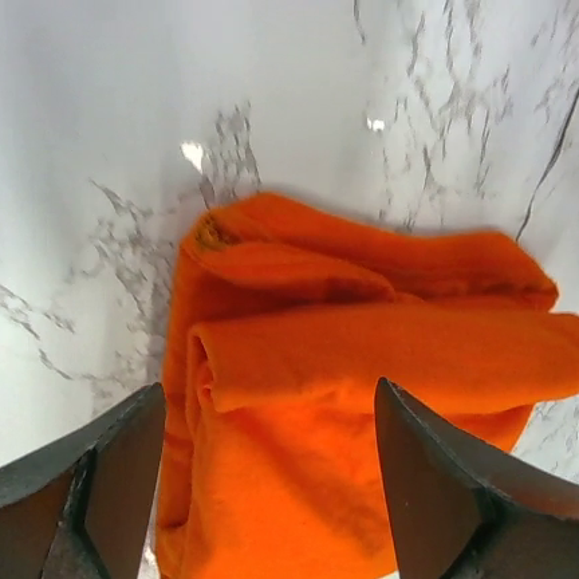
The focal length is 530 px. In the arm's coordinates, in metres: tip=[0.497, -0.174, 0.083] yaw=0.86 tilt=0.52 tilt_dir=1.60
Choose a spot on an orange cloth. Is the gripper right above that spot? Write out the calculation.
Orange cloth: pixel (299, 304)
Going straight down, the gripper lands at: (239, 348)
Error right in the image ≈ 0.031 m
Error up in the image ≈ -0.001 m
Image right, in the arm's axes = (cos(yaw), sin(yaw)) = (cos(0.86), sin(0.86)) = (0.652, 0.758)
Image up, in the arm's axes = (-sin(yaw), cos(yaw)) = (-0.758, 0.652)
Move = error right * image right + error up * image up = 0.031 * (0.652, 0.758) + (-0.001) * (-0.758, 0.652) = (0.021, 0.023) m
Target = tip + move = (0.497, -0.174) + (0.021, 0.023) = (0.518, -0.151) m
Distance to move = sqrt(0.021^2 + 0.023^2) = 0.031 m
Lined up (within 0.02 m)? 0.031 >= 0.02, so no
